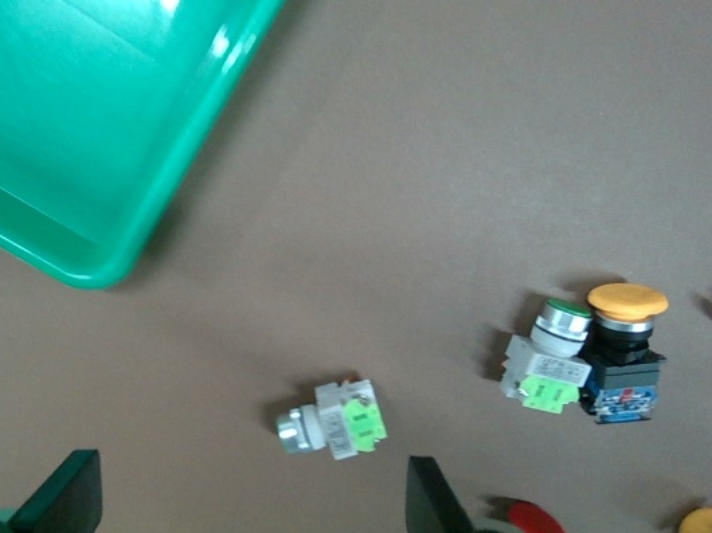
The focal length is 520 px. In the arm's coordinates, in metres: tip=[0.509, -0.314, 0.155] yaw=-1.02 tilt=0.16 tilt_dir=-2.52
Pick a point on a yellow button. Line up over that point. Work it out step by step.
Yellow button: at (622, 302)
Where the gripper would land: (267, 325)
Gap right in the image ≈ 0.200 m
Gap up in the image ≈ 0.018 m
Image right, in the arm's axes = (cos(yaw), sin(yaw)) = (cos(-1.02), sin(-1.02)) = (0.523, -0.852)
Image up, in the arm's axes = (-sin(yaw), cos(yaw)) = (0.852, 0.523)
Move = gap right × image right + gap up × image up = 0.200 × (0.523, -0.852) + 0.018 × (0.852, 0.523) = (0.120, -0.161) m
Target = tip + move = (0.509, -0.314) + (0.120, -0.161) = (0.629, -0.475) m
Length of the move = √(0.120² + (-0.161)²) = 0.201 m
Lined up before moving (within 0.02 m)? 0.201 ≥ 0.02, so no
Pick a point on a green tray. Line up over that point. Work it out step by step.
Green tray: at (39, 98)
Where the gripper would land: (267, 325)
Gap right in the image ≈ -0.119 m
Gap up in the image ≈ 0.133 m
Image right, in the arm's axes = (cos(yaw), sin(yaw)) = (cos(-1.02), sin(-1.02)) = (0.523, -0.852)
Image up, in the arm's axes = (-sin(yaw), cos(yaw)) = (0.852, 0.523)
Move = gap right × image right + gap up × image up = -0.119 × (0.523, -0.852) + 0.133 × (0.852, 0.523) = (0.051, 0.171) m
Target = tip + move = (0.509, -0.314) + (0.051, 0.171) = (0.560, -0.143) m
Length of the move = √(0.051² + 0.171²) = 0.178 m
Lined up before moving (within 0.02 m)? 0.178 ≥ 0.02, so no
